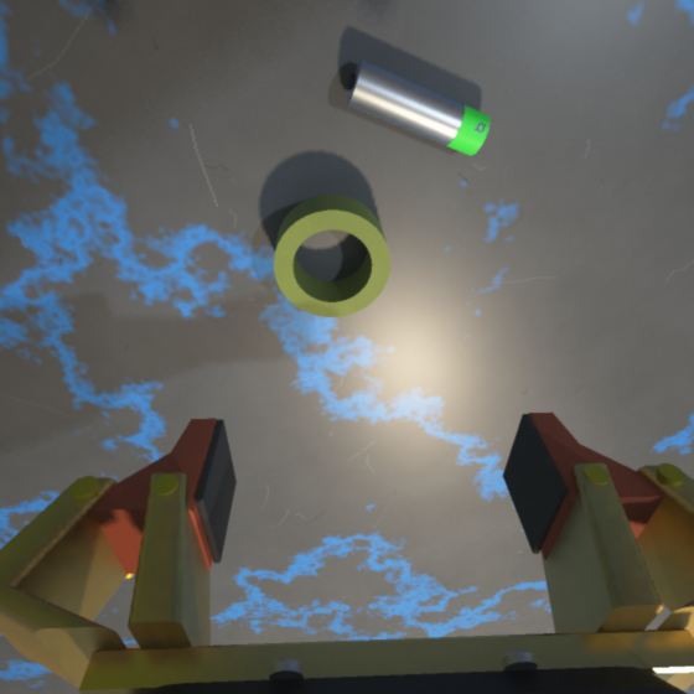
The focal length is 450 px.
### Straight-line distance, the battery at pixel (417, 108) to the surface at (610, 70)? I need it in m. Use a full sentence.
The battery at pixel (417, 108) and the surface at (610, 70) sit about 0.074 meters from each other.

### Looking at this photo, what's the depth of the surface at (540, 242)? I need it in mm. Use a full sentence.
From where the picture was taken, the surface at (540, 242) is about 201 millimeters away.

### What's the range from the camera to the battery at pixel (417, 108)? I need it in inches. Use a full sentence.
In this image, the depth of the battery at pixel (417, 108) is roughly 6.1 inches.

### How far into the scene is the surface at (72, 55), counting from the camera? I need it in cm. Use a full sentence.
The z-distance from the camera to the surface at (72, 55) is 15.1 centimeters.

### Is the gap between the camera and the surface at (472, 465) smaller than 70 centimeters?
yep

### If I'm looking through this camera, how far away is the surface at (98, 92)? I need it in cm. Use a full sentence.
The depth of the surface at (98, 92) is 15.7 centimeters.

